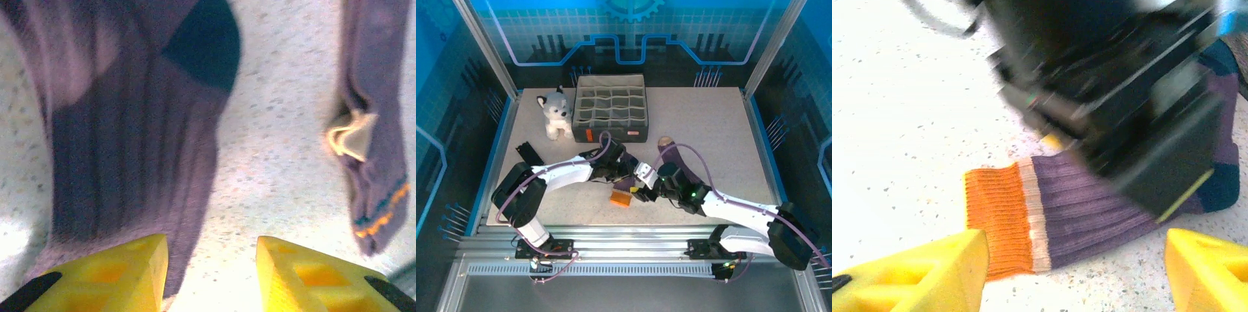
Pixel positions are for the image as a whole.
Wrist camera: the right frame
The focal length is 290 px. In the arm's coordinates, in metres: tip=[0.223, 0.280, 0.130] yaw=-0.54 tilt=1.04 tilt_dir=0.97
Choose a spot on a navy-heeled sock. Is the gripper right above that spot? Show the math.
Navy-heeled sock: pixel (1086, 211)
Where the gripper would land: (1059, 286)
Error right in the picture ≈ 0.019 m
Error up in the picture ≈ 0.049 m
Picture right, in the arm's axes = (cos(yaw), sin(yaw)) = (cos(-0.54), sin(-0.54)) = (0.858, -0.514)
Picture up, in the arm's axes = (-sin(yaw), cos(yaw)) = (0.514, 0.858)
Move = error right × picture right + error up × picture up = 0.019 × (0.858, -0.514) + 0.049 × (0.514, 0.858) = (0.041, 0.032) m
Goal = tip + move = (0.223, 0.280) + (0.041, 0.032) = (0.264, 0.312) m
Length of the move = √(0.041² + 0.032²) = 0.052 m
Lined up (within 0.02 m)? 0.052 ≥ 0.02, so no
